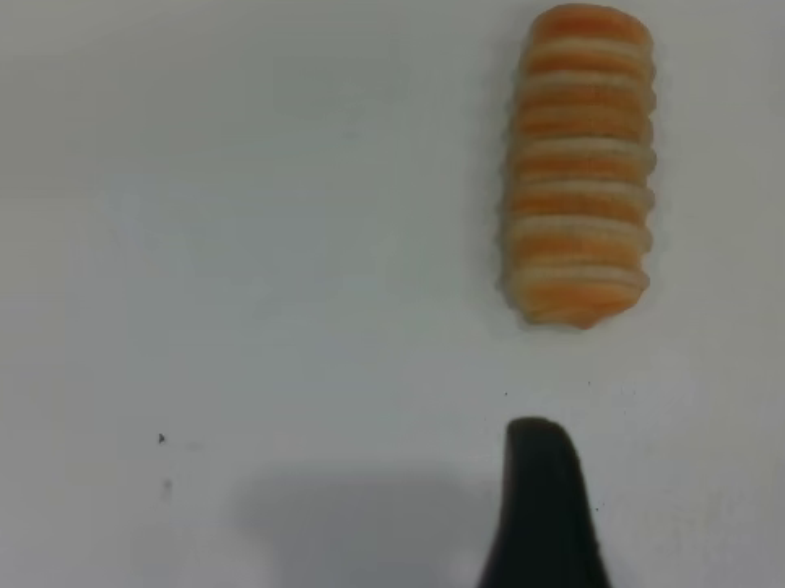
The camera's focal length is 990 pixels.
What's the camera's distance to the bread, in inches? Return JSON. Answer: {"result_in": 16.9}
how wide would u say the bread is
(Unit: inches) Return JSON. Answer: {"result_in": 2.5}
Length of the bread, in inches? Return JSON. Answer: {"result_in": 5.8}
